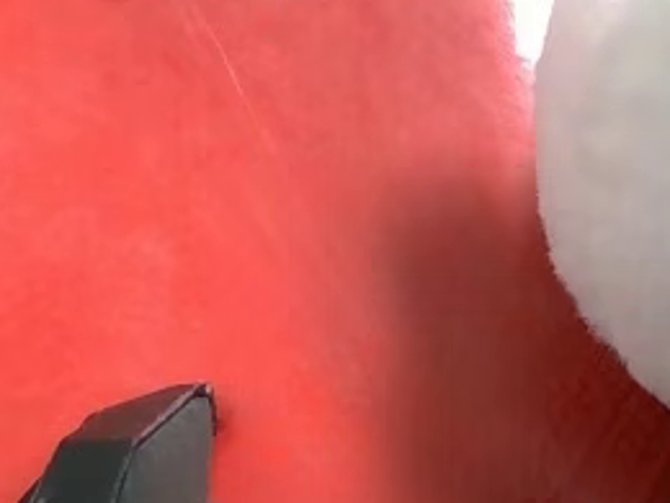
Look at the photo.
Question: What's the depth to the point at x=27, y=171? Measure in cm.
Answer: It's 13cm away.

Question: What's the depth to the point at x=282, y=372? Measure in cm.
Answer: It's 12cm away.

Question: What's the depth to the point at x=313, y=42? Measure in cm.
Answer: It's 14cm away.

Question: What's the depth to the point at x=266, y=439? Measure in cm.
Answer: It's 12cm away.

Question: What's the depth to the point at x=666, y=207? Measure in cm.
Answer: It's 7cm away.

